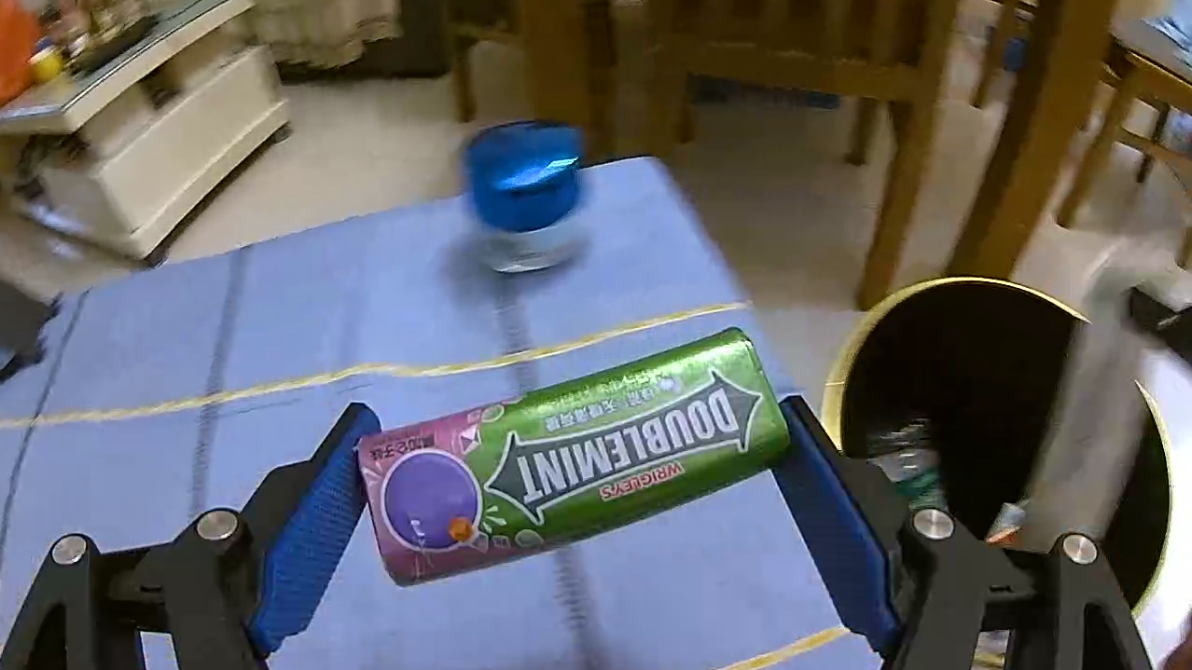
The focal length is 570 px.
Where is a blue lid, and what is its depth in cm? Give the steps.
Location: (523, 165)
Edges: (465, 177), (577, 177)
Apparent size = 577 - 465 = 112 px
Real size ≈ 5.3 cm
Distance from the camera = focal length × real size / apparent size = 570 × 5.3 / 112 = 27.0 cm
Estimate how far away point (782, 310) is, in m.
0.84
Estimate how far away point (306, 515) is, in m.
0.07
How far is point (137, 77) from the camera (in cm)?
91.7
